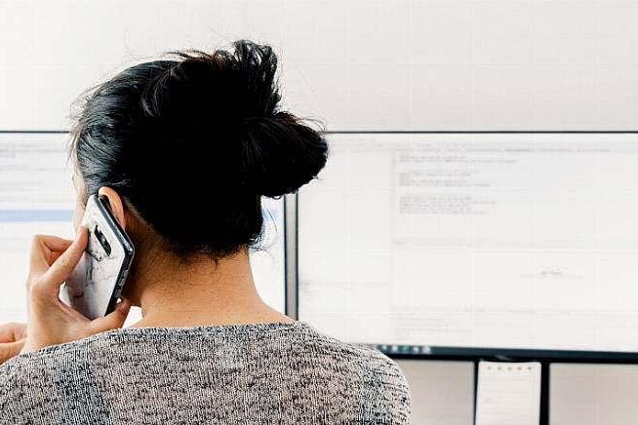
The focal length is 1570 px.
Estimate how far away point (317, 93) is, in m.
2.147
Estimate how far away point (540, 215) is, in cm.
200.6
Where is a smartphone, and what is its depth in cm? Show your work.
Location: (99, 263)
Opposite edges: (91, 319), (107, 202)
Size in pixels = sqrt((107 - 91)^2 + (319 - 202)^2) = 118 px
Actual size ≈ 11.6 cm
Depth = focal length * actual size / size in pixels = 1570 * 11.6 / 118 = 154.3 cm
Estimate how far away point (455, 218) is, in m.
2.017
